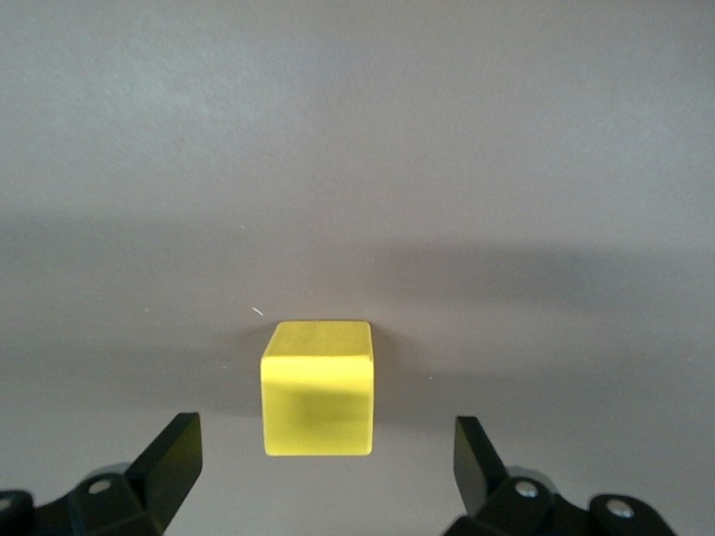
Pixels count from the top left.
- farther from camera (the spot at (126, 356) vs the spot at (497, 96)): The spot at (126, 356)
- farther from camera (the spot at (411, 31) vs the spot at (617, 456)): The spot at (617, 456)
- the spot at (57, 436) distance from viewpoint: 25.6 centimeters
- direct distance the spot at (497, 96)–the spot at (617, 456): 21.6 centimeters
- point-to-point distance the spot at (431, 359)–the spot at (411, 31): 16.7 centimeters
